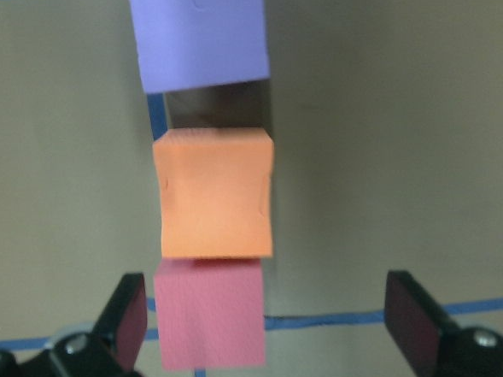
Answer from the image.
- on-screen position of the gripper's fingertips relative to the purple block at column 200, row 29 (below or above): below
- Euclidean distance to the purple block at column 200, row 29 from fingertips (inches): 4.5
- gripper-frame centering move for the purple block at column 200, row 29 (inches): 1.1 left, 4.0 up
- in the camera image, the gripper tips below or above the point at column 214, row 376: above
